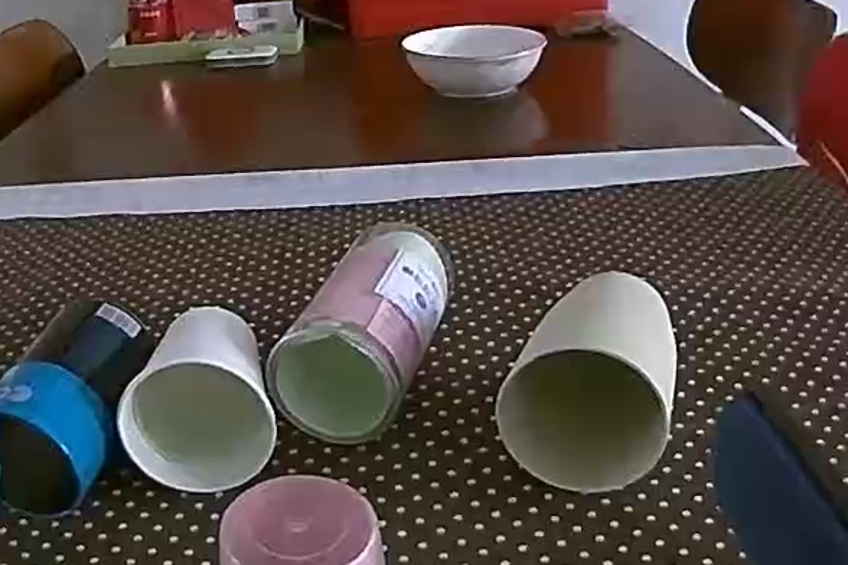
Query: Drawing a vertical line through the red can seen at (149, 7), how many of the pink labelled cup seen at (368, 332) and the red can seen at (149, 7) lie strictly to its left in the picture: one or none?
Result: none
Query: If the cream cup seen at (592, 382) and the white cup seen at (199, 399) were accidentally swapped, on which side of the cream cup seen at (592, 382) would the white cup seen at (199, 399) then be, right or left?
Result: right
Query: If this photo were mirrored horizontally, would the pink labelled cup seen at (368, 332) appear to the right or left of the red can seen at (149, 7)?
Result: left
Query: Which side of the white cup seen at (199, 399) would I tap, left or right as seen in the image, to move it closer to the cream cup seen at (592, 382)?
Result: left
